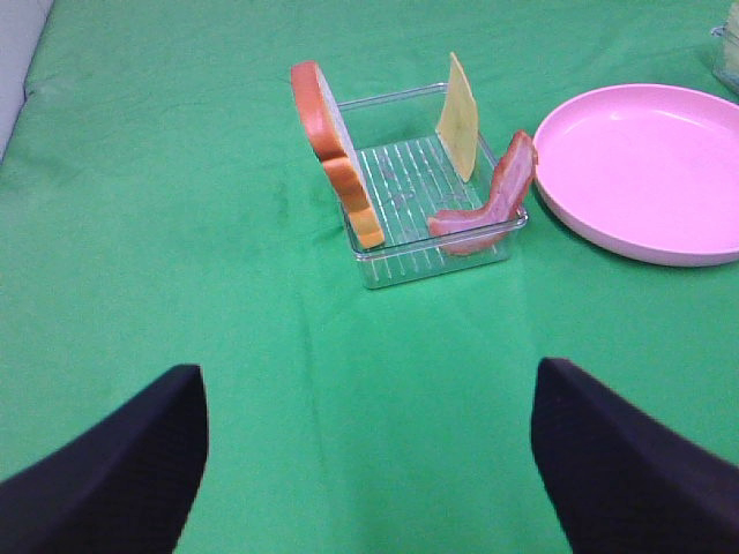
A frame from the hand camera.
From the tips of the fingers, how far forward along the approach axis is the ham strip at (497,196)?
It's 0.333 m.
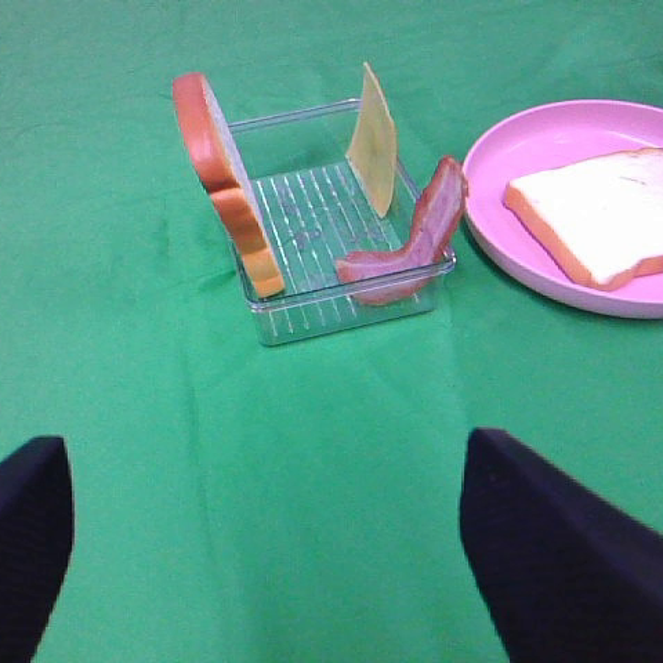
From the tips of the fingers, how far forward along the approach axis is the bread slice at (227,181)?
It's 0.291 m.
